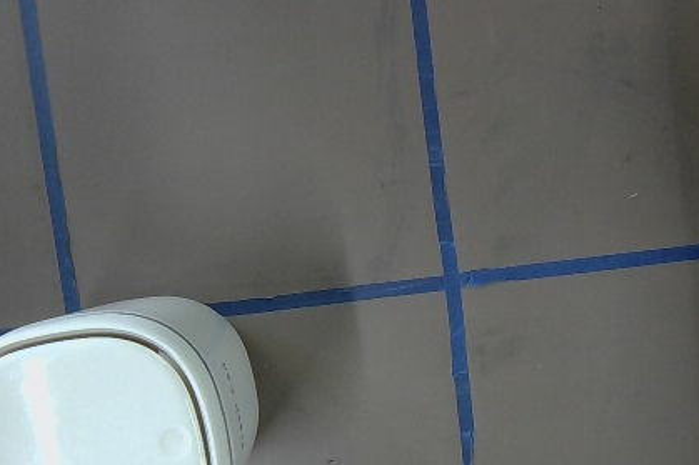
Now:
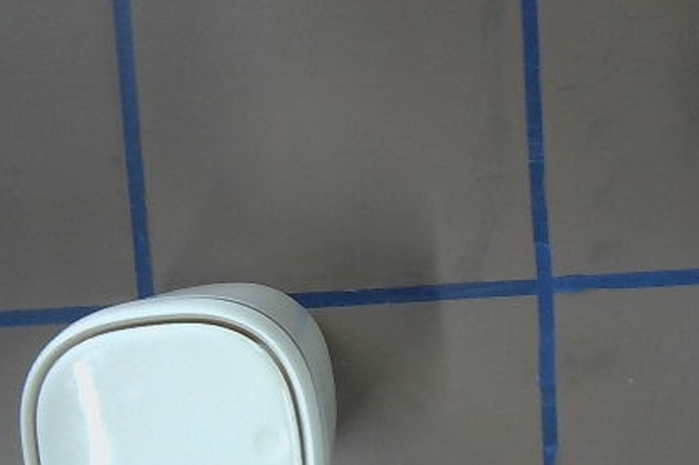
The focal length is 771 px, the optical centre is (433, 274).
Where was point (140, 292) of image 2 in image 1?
[69, 309]
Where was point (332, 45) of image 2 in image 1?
[235, 66]
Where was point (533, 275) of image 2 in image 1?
[440, 272]
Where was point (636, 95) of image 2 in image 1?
[526, 97]
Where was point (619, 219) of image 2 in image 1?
[518, 214]
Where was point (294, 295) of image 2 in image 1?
[213, 305]
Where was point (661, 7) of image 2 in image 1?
[544, 12]
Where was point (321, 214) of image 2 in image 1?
[235, 226]
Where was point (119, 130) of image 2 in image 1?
[37, 158]
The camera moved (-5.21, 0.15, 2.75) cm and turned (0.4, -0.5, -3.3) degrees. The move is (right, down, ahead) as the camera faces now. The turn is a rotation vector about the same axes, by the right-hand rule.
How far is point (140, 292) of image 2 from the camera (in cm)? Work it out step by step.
Same point in image 1: (69, 309)
Lens distortion: small
Corrected for the turn = (69, 309) rotated by (-0.4, 0.5, 3.3) degrees = (76, 293)
Disparity in x = 76 - 140 = -64 px
Pixels from centre = 76 - 433 = -357 px
Depth = (focal length × move right - pixels from centre × move ahead) / disparity = (771 × (-5.21) - (-357) × 2.75) / (-64) = (-4016.91 - (-981.75)) / (-64) = -3035.16 / (-64) = 47.4 cm
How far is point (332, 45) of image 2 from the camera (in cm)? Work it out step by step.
Same point in image 1: (235, 66)
Lens distortion: small
Corrected for the turn = (235, 66) rotated by (-0.4, 0.5, 3.3) degrees = (255, 61)
Disparity in x = 255 - 332 = -77 px
Pixels from centre = 255 - 433 = -178 px
Depth = (focal length × move right - pixels from centre × move ahead) / disparity = (771 × (-5.21) - (-178) × 2.75) / (-77) = (-4016.91 - (-489.5)) / (-77) = -3527.41 / (-77) = 45.8 cm
